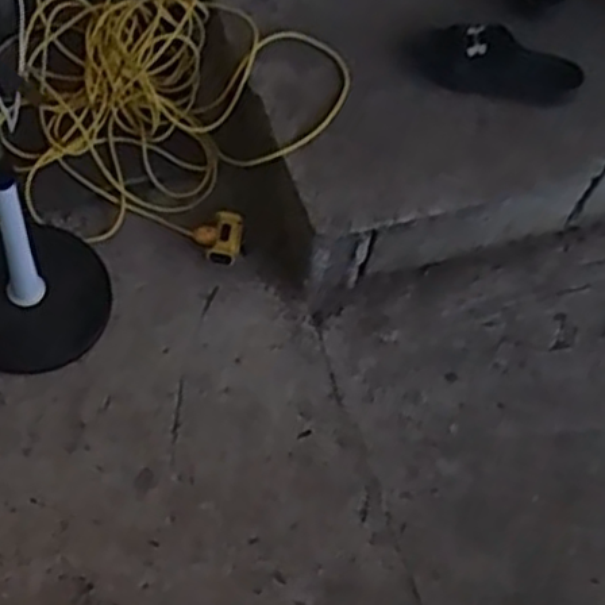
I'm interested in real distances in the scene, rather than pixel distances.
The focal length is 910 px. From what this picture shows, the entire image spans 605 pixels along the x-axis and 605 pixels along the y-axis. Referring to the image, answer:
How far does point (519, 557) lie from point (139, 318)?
736mm

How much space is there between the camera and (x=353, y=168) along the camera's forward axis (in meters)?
1.56

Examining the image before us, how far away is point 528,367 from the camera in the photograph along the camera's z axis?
159.1 centimetres

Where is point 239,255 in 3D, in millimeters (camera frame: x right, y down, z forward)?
(-113, -79, 1623)

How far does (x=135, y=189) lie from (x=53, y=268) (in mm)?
223

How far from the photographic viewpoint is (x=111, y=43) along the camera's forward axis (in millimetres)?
1740

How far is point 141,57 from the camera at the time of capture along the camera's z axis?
1767 millimetres

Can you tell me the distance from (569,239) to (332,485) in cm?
63.0

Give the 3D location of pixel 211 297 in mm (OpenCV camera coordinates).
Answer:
(-160, -7, 1587)

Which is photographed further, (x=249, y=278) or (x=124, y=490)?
(x=249, y=278)

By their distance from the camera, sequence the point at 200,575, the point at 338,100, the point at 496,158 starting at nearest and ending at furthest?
the point at 200,575, the point at 496,158, the point at 338,100

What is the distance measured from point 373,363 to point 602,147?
1.585 ft

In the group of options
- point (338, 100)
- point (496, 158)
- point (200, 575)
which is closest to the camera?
point (200, 575)

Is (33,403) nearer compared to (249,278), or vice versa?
(33,403)

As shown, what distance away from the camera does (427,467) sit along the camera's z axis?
1.49 meters

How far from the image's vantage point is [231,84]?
1711 millimetres

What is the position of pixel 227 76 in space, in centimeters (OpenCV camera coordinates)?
(-14.1, -40.8, 172.2)

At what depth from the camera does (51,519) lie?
1.36 meters

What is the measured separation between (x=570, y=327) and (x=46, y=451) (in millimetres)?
925

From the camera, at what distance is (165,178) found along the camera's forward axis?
168.0 centimetres

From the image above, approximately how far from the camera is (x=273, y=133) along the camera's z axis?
1633mm

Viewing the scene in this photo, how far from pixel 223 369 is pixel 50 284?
0.33 meters

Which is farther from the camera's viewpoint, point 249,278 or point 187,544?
point 249,278
